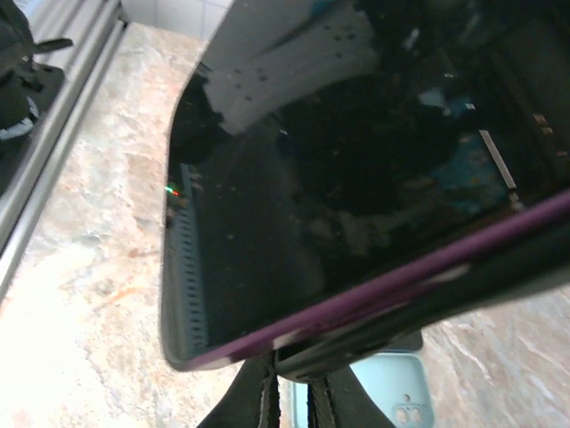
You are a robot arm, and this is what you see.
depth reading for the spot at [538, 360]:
0.428m.
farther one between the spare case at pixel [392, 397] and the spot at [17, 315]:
The spare case at pixel [392, 397].
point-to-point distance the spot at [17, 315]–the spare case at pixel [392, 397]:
0.363m.
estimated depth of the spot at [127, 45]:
0.517m.
